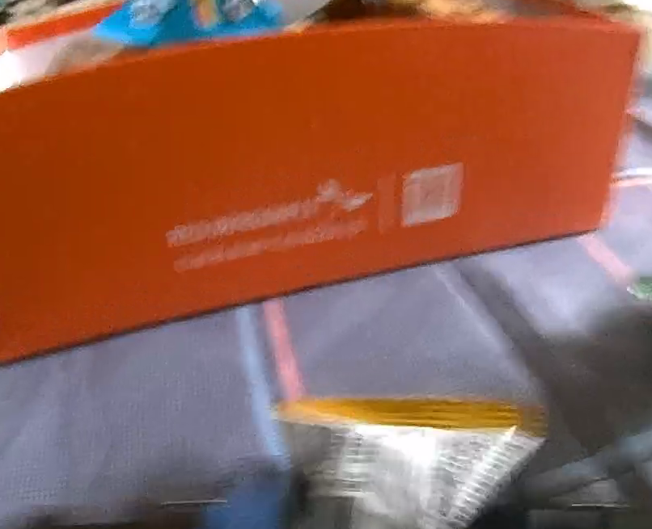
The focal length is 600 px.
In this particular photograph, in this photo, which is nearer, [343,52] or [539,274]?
[343,52]

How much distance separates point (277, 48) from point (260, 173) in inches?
1.73

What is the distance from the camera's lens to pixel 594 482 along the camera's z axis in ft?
0.52

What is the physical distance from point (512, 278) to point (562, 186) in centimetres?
4.9

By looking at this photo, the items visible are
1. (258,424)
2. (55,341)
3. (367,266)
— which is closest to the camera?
(258,424)

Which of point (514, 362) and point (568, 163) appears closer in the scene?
point (514, 362)

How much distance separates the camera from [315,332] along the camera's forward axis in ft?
0.73

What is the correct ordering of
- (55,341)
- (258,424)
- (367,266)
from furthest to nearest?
(367,266), (55,341), (258,424)

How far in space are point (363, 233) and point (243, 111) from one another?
2.74 inches

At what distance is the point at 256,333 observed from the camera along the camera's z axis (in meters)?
0.22

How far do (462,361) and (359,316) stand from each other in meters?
0.04

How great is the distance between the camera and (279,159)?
207 millimetres

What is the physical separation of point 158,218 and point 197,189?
0.056 ft

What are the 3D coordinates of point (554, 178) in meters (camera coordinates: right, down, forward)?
(0.098, -0.039, 0.248)

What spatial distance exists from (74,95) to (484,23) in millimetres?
140

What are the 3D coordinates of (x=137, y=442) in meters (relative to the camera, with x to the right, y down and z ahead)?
(-0.062, 0.056, 0.183)

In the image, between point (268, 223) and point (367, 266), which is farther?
point (367, 266)

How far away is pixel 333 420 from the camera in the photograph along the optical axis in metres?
0.14

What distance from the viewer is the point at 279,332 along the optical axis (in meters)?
0.22

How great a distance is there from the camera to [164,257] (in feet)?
0.70

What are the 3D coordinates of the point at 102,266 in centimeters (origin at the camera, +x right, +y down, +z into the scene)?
(-8.1, -0.1, 20.8)

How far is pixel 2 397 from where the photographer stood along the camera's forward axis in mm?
202

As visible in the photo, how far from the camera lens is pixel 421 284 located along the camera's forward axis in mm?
243
